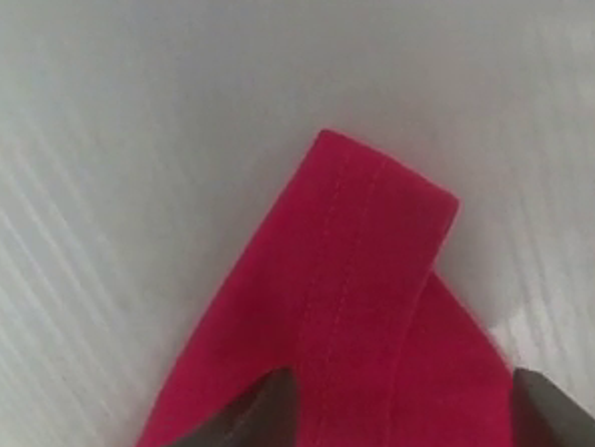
Kindly provide the distance between point (503, 187) and point (569, 305). Measure in cm.
Answer: 3.0
Distance from the pointed hem strip near (383, 255) to point (453, 255) (cm)?
Answer: 1.4
Along the viewing direction, how far away is the pointed hem strip near (383, 255) (cm)?
Answer: 15.2
How far is point (449, 443) to point (269, 425) (cm)?
Answer: 6.5
Which object, point (47, 437) or point (503, 187), has more distance to the camera?
Answer: point (47, 437)
How far does point (393, 63) lie from the point of view of this shot (cm)?
Answer: 14.1
